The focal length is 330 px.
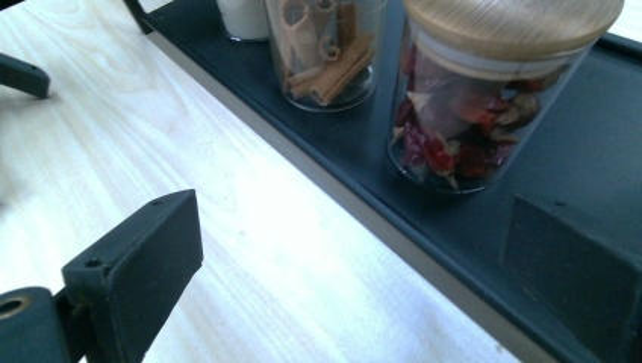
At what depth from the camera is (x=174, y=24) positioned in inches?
10.66

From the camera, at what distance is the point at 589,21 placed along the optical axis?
0.316ft

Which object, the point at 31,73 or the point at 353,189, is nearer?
the point at 353,189

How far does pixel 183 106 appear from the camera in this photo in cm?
23.2

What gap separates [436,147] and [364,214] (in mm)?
52

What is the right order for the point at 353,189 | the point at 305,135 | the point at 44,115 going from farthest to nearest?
the point at 44,115, the point at 305,135, the point at 353,189

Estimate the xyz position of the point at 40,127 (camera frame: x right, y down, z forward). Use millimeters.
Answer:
(-202, -38, 235)

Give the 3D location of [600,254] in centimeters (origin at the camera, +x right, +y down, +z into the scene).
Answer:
(5.6, 1.5, 6.6)

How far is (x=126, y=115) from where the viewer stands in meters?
0.23

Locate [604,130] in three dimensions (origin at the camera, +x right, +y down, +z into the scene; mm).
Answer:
(154, -27, 177)

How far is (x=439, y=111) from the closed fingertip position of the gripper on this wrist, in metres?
0.06

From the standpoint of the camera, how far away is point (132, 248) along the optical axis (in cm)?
6.4

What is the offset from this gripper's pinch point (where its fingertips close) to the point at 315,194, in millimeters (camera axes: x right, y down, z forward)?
(-11, 1, 72)

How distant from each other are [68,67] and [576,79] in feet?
1.23

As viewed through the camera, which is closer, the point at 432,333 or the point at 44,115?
the point at 432,333

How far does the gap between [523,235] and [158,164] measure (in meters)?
0.20

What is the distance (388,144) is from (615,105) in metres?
0.13

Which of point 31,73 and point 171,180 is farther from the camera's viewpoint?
point 31,73

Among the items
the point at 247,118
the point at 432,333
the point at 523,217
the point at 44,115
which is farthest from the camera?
the point at 44,115

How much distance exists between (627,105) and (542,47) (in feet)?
0.46

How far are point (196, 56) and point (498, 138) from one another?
0.20 m

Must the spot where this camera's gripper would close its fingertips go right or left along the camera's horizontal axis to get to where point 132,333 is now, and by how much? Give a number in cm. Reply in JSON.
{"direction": "left", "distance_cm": 4.5}

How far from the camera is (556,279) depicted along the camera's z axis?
0.250ft

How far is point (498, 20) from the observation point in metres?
0.10

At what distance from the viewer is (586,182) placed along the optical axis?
0.527 feet

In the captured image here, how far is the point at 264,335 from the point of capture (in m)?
0.15

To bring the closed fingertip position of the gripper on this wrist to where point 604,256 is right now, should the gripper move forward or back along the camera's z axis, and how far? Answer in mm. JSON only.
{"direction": "back", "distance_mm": 48}
